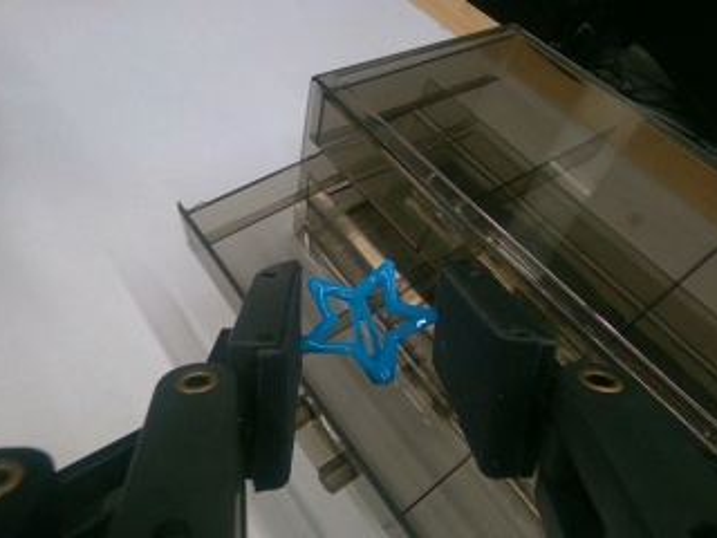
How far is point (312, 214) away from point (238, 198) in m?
0.050

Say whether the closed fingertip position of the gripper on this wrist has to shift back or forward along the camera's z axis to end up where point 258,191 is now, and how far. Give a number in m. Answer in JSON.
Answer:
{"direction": "forward", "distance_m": 0.112}

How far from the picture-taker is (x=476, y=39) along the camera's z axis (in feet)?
0.823

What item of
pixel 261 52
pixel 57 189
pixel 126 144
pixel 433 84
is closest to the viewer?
pixel 433 84

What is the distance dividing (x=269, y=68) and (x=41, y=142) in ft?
0.584

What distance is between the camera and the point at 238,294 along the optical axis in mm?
187

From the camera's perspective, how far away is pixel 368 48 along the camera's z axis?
0.424m

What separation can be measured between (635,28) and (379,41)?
1.627 m

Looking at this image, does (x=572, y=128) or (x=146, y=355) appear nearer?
(x=146, y=355)

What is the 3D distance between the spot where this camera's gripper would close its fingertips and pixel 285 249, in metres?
0.174

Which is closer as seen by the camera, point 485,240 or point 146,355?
point 485,240

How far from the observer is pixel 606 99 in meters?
0.244

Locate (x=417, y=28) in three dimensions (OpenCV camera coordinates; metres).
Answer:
(0.054, -0.224, 0.457)

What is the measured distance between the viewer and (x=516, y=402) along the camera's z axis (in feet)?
0.244

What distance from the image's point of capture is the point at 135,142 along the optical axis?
30.9 centimetres

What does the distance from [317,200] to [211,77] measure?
0.186 meters

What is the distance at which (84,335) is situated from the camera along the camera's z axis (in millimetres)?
226

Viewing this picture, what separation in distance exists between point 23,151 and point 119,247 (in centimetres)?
10.3

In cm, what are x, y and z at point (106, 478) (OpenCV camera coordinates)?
(-3.2, 2.6, 5.8)

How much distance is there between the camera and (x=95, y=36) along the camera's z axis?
0.367 meters

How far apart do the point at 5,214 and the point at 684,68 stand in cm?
187.9

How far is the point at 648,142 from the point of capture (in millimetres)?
235

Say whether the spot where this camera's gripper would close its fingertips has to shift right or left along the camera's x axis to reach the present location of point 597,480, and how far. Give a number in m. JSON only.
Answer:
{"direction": "right", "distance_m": 0.027}

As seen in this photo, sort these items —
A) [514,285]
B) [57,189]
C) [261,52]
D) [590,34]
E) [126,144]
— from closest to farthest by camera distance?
[514,285] < [57,189] < [126,144] < [261,52] < [590,34]

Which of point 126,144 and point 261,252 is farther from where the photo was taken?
point 126,144

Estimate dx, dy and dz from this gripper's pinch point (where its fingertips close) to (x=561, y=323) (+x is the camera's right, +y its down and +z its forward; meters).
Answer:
(0.064, 0.011, 0.045)

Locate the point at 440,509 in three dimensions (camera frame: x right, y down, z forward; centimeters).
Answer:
(3.5, 10.5, 21.5)
